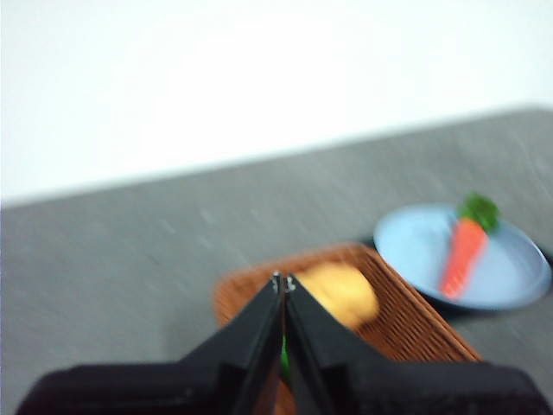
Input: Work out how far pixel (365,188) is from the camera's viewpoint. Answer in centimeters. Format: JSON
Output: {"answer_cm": 68.3}
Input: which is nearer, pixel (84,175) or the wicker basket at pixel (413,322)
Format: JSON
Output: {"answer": "wicker basket at pixel (413,322)"}
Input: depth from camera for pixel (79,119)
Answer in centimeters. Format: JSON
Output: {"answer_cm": 68.2}
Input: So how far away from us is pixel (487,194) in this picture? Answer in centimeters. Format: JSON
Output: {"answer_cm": 65.5}
